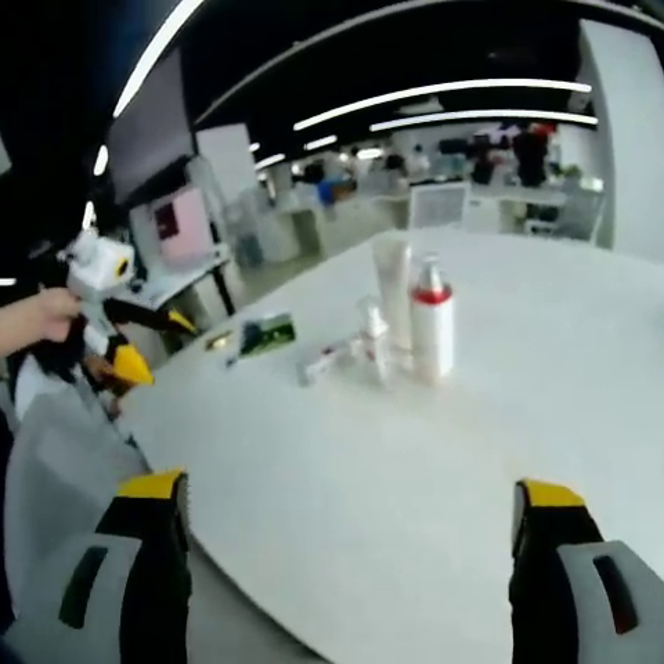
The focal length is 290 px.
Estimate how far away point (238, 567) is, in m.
0.207
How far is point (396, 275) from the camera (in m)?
0.336
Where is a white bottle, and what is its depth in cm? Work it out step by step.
Location: (430, 293)
Endpoints: (411, 320), (453, 320)
Size in pixels = 453 - 411 = 42 px
True size: about 4.9 cm
Distance = focal length * true size / size in pixels = 290 * 4.9 / 42 = 33.8 cm
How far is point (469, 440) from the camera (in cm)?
28.7
